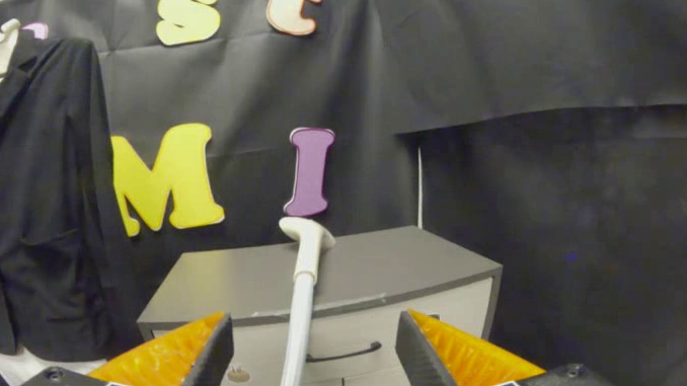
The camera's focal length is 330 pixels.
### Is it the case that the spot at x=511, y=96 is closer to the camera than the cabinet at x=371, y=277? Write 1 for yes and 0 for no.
0

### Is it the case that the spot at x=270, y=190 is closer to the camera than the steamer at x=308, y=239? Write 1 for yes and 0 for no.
0

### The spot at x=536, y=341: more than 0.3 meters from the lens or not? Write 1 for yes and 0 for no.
1

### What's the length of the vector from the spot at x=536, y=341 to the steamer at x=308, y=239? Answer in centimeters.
63.1 centimeters

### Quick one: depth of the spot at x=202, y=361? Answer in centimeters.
9.5 centimeters

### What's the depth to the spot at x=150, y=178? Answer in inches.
29.3 inches

